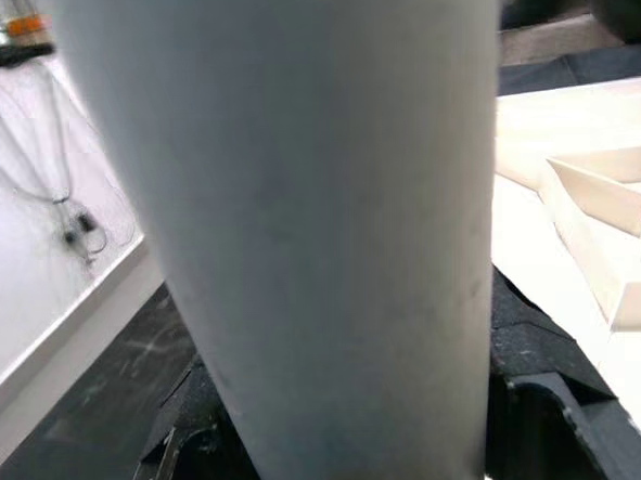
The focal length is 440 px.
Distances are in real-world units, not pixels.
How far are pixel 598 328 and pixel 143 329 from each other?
0.285 m

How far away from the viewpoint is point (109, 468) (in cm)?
22.1

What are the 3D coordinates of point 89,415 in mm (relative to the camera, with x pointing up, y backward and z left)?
(-99, -245, 131)

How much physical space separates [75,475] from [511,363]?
239 millimetres

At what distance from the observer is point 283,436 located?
56 mm

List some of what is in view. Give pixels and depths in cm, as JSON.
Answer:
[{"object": "leg", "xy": [292, 196], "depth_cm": 4.3}]

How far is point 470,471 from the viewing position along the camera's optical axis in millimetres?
63

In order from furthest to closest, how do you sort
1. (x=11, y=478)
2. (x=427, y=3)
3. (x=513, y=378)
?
(x=11, y=478)
(x=513, y=378)
(x=427, y=3)

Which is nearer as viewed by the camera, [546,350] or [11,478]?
[546,350]

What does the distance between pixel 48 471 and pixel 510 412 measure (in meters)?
0.246

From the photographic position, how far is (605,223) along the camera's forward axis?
34.8cm

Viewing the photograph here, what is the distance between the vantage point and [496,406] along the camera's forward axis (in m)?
0.063

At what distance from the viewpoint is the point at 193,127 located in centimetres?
4.0

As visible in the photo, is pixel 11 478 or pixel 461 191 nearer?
pixel 461 191

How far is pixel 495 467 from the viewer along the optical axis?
0.222 ft

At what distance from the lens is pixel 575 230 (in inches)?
12.14

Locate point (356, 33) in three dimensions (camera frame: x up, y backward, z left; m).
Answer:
(0.018, -0.037, -0.003)
